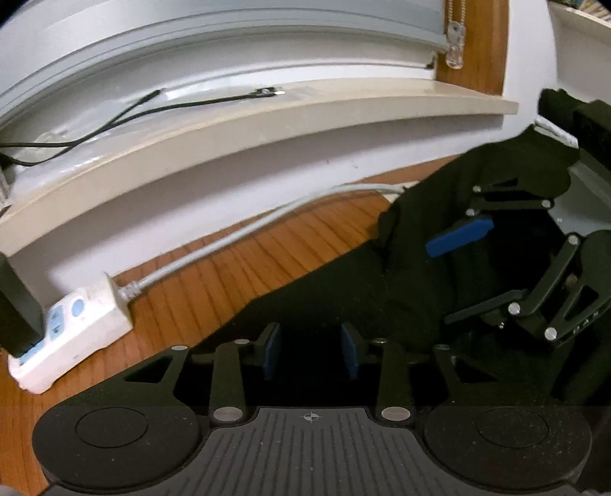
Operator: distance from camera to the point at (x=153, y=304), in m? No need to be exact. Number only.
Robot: 0.20
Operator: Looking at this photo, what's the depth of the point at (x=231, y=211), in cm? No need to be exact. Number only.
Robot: 26
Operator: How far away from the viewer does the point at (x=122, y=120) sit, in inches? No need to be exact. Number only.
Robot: 7
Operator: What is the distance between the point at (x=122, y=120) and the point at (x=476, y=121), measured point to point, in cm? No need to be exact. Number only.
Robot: 52
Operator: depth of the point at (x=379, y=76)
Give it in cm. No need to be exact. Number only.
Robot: 36
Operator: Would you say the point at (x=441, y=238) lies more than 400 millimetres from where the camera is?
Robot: no
